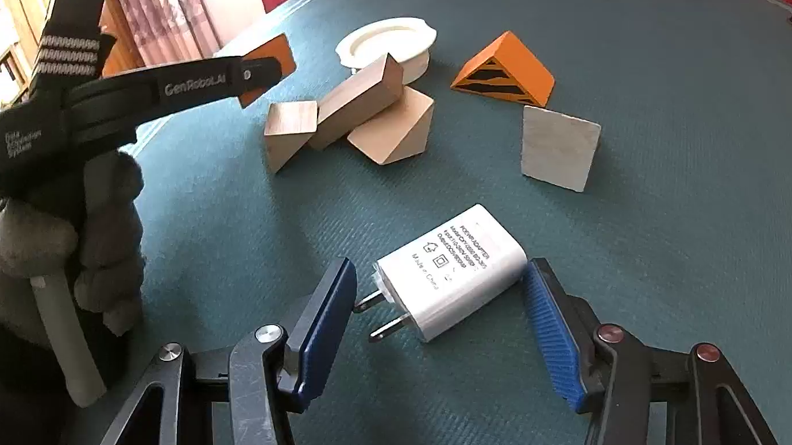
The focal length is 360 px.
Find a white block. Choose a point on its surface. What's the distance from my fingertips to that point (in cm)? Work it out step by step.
Where the fingertips would meet: pixel (439, 268), depth ≈ 12.9 cm
White block: pixel (559, 143), depth ≈ 13.5 cm
Forward = object depth - fingertip depth = 13.5 - 12.9 = 0.6 cm
Right of the fingertips ≈ 4.8 cm
Down from the fingertips ≈ -4.7 cm
Total distance = sqrt(forward^2 + right^2 + down^2) = sqrt(0.6^2 + 4.8^2 + (-4.7)^2) = 6.7 cm
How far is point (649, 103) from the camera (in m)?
0.18
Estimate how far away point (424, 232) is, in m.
0.15
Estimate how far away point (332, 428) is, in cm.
9.6
